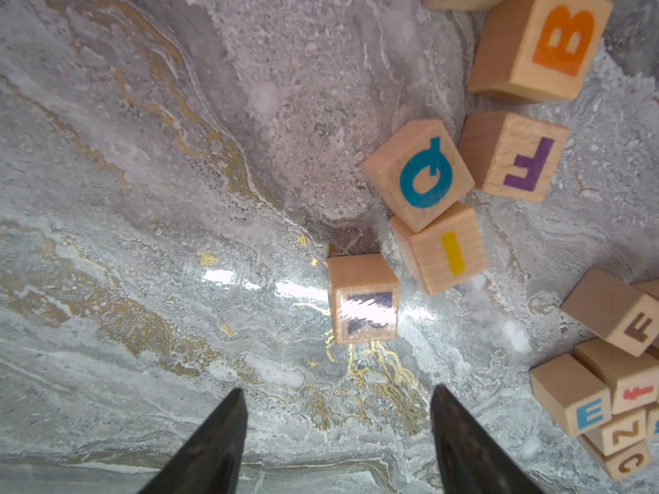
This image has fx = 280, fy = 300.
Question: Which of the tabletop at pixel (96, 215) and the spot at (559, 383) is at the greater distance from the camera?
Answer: Farther: the spot at (559, 383)

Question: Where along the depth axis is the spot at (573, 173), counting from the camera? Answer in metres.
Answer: Roughly 0.14 metres from the viewpoint.

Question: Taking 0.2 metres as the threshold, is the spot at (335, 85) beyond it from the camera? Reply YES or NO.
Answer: NO

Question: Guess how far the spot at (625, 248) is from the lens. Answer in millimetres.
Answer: Maybe 162 millimetres.

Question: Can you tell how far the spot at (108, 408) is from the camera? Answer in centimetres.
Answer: About 16 centimetres from the camera.

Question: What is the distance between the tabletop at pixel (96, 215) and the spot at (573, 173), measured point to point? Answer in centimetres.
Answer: Straight line: 24 centimetres.

